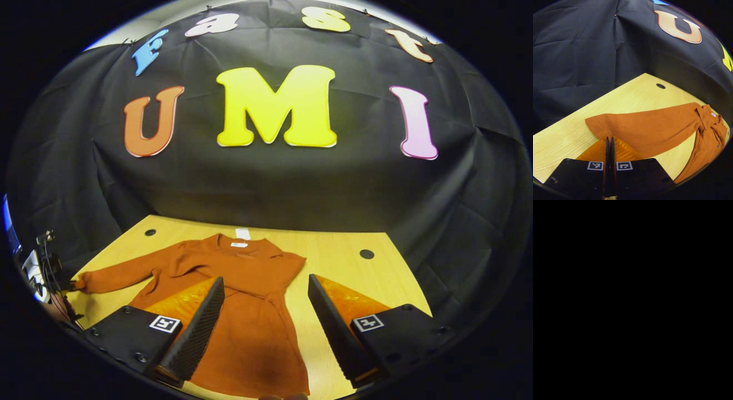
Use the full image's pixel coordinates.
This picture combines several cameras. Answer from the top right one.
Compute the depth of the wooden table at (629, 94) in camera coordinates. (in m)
approximately 0.312 metres
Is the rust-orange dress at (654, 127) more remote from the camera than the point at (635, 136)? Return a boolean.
true
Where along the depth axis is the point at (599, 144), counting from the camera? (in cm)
approximately 10.2 centimetres
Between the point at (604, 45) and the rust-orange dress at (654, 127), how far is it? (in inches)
approximately 21.4 inches
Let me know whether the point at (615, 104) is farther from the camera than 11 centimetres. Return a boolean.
true
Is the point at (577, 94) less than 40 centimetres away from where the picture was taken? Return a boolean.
false
